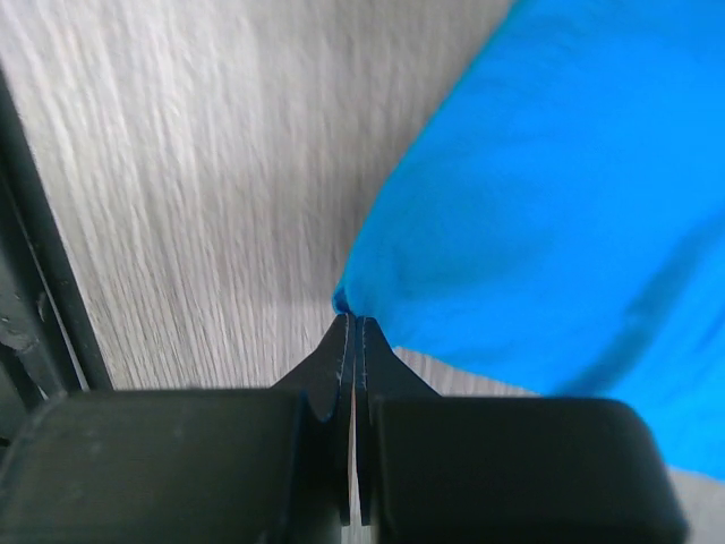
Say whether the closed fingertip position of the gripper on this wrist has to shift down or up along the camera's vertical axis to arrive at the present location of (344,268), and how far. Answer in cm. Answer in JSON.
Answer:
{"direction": "up", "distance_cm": 1.9}

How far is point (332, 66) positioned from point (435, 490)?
12.3cm

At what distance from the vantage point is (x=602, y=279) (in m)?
0.172

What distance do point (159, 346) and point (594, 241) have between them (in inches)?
6.74

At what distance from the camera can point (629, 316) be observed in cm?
18.3

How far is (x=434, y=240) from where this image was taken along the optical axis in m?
0.157

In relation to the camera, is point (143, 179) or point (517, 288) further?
point (517, 288)

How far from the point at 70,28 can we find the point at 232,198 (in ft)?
0.199

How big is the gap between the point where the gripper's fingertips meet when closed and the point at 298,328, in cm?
3.5

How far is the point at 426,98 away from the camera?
0.439ft

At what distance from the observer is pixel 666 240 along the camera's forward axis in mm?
165

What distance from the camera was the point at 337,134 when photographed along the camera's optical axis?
0.451 feet

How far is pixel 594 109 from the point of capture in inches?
5.38

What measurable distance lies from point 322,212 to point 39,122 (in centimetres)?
8.7

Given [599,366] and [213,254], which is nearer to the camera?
[213,254]

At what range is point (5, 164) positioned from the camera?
134 millimetres

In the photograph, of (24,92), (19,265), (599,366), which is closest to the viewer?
(24,92)

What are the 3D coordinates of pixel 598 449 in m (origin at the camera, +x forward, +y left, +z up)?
(0.032, -0.017, -0.013)

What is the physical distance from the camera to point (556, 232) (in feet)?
0.523

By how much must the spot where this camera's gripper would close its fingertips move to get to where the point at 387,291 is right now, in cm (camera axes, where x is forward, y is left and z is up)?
(1.7, -1.2, 1.0)

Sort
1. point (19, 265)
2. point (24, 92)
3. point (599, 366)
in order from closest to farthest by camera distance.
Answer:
point (24, 92) < point (19, 265) < point (599, 366)

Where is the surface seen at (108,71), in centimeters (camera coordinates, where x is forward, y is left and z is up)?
(12.3, 7.2, 5.6)

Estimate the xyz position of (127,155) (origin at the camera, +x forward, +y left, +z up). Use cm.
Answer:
(13.5, 7.3, 3.6)

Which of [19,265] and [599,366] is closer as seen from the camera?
[19,265]

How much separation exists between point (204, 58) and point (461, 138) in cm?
7.9

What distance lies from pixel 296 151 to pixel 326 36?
34mm

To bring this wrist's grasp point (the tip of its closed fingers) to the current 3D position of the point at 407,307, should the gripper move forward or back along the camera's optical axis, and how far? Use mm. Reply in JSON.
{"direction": "forward", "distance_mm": 22}
